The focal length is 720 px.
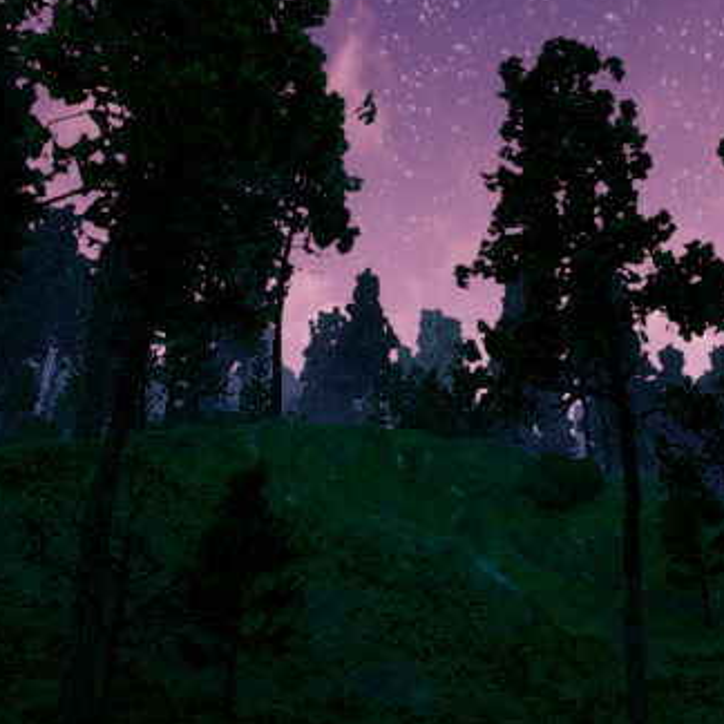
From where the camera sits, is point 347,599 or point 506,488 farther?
point 506,488

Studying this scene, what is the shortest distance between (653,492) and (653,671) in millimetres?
38411

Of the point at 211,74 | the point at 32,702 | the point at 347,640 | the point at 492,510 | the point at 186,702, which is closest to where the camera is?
the point at 211,74

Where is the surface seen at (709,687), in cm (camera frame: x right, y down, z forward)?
(1380, 1256, 2955)

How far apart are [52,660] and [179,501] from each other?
12951 millimetres

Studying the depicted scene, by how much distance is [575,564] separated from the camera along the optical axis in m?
44.6

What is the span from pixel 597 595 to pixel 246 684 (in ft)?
80.2

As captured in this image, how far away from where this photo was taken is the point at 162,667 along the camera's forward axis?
75.4 ft

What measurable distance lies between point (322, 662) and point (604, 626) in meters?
17.9

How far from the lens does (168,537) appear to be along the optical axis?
2932cm

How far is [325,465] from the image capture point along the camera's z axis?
48.1 metres

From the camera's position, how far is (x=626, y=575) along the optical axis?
22.5 m

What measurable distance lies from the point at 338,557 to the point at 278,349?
86.0ft

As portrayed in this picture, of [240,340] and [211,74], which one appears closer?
[211,74]

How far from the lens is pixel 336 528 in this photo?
128 ft

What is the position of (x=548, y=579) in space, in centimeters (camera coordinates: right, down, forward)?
(1059, 1185, 4167)

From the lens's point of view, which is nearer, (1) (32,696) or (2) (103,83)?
(2) (103,83)

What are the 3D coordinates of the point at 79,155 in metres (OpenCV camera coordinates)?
(-5.80, -4.33, 14.75)

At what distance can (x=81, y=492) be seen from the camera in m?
29.1

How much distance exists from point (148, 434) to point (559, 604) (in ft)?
78.6

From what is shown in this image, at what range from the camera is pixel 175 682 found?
22.5 meters

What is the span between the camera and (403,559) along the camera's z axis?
123 ft

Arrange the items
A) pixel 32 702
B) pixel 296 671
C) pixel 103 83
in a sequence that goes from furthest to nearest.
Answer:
1. pixel 296 671
2. pixel 32 702
3. pixel 103 83
